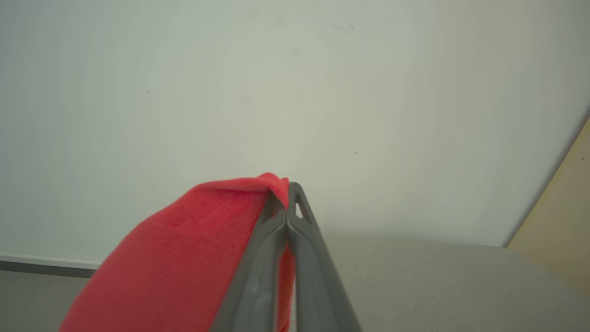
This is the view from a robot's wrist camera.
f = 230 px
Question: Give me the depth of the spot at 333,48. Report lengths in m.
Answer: Approx. 0.468 m

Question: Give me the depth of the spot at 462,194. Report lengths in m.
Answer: Approx. 0.615 m

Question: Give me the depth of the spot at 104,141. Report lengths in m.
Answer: Approx. 0.502 m

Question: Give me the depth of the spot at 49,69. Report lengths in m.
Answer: Approx. 0.423 m

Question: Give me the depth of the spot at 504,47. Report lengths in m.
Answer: Approx. 0.485 m

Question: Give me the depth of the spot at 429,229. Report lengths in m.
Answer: Approx. 0.652 m

